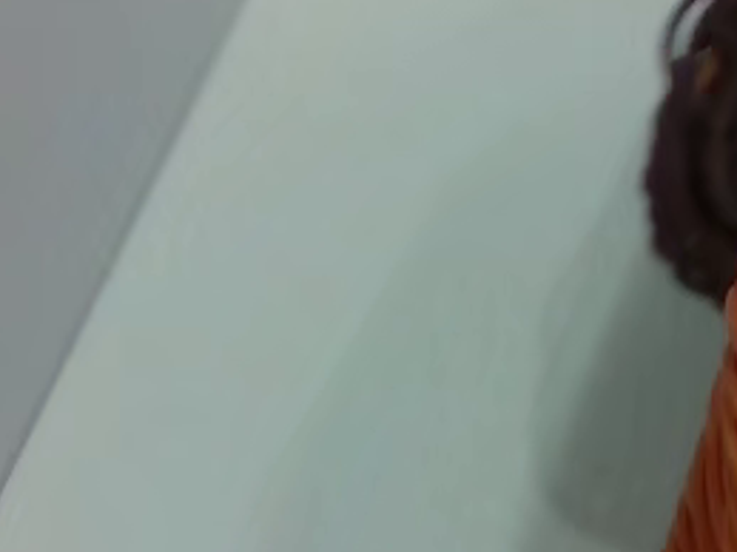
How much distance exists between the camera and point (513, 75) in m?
0.528

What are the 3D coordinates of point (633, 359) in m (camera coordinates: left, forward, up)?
(-0.070, 0.457, -0.022)

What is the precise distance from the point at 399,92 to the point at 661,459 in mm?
156

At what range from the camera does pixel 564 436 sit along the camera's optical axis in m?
0.445

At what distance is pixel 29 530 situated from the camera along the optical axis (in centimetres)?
46.1

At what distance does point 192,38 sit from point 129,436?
0.132m

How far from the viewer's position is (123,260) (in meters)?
0.514

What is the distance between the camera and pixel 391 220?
1.653 ft

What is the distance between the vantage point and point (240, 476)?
0.459 m

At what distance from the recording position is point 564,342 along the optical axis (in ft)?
1.522

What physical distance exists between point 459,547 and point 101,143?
157 mm

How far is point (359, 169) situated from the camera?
1.700 feet

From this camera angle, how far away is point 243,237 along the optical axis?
51.1 centimetres

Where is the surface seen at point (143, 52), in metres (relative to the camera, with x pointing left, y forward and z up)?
(0.065, 0.510, 0.064)

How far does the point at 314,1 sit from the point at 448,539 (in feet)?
0.677

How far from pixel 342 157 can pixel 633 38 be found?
9.4 cm

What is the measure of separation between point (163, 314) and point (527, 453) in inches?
4.71

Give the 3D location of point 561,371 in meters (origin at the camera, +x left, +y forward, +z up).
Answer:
(-0.051, 0.458, -0.025)
